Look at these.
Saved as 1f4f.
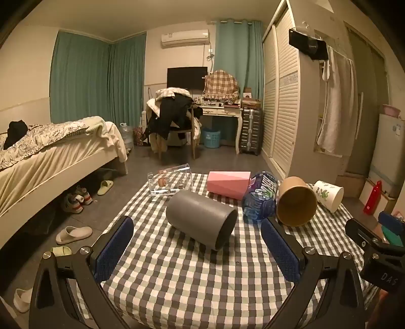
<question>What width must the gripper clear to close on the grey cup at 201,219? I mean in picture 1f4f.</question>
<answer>2.6 inches</answer>
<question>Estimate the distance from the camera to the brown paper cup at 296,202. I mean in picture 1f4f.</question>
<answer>11.8 inches</answer>
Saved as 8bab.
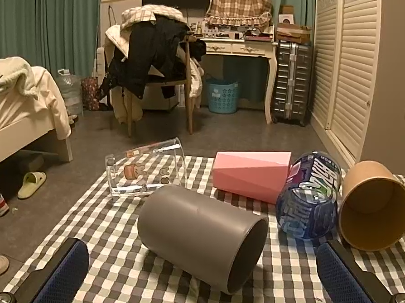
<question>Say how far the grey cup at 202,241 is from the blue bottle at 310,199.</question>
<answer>4.8 inches</answer>
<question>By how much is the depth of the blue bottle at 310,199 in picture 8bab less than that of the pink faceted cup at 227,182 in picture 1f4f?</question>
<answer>3.0 inches</answer>
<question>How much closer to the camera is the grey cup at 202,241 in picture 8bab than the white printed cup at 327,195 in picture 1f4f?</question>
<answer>2.9 inches</answer>
